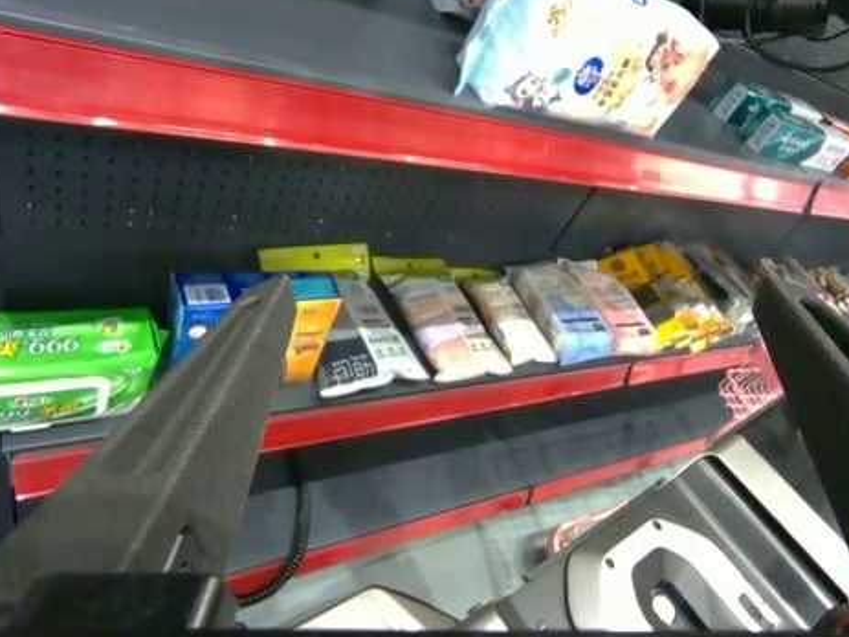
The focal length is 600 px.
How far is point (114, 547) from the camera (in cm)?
7.1
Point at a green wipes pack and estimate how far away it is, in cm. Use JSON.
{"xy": [0, 371], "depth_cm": 51.5}
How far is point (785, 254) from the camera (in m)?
1.645
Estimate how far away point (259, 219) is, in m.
0.767
